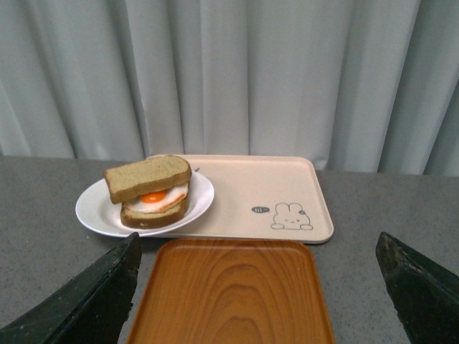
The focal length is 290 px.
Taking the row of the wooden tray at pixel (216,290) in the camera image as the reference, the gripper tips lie above it.
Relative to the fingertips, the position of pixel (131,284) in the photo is lower.
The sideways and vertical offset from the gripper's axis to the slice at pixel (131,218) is 16.2 cm to the left and 21.2 cm down.
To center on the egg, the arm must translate left.
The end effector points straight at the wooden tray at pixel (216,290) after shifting 2.6 cm to the left and 24.2 cm down.
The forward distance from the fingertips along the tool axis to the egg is 30.5 cm.
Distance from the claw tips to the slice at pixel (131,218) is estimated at 38.3 cm.
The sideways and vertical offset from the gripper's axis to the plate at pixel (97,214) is 22.6 cm to the left and 22.1 cm down.
